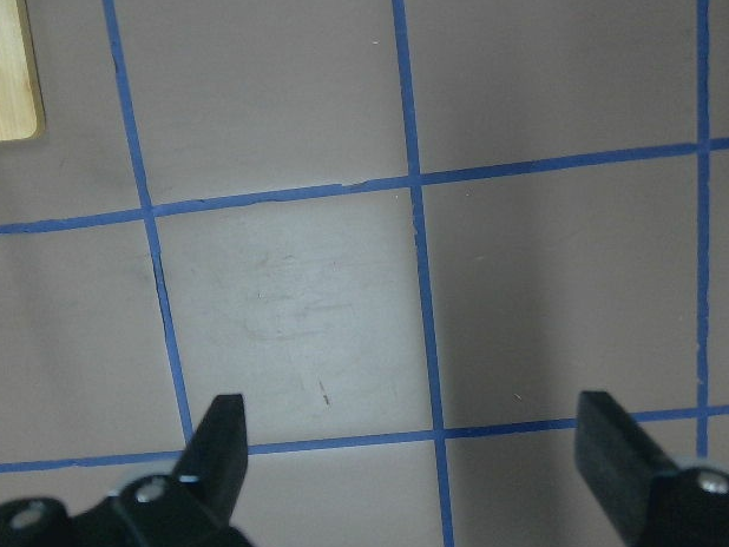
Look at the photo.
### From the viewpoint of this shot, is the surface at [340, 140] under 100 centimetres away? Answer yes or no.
yes

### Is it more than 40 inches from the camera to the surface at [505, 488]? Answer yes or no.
no

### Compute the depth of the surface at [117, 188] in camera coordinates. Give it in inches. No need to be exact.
around 19 inches

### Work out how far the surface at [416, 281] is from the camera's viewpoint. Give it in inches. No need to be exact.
around 19 inches

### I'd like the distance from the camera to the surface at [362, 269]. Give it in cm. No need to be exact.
around 49 centimetres

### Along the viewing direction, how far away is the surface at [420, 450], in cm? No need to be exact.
around 53 centimetres

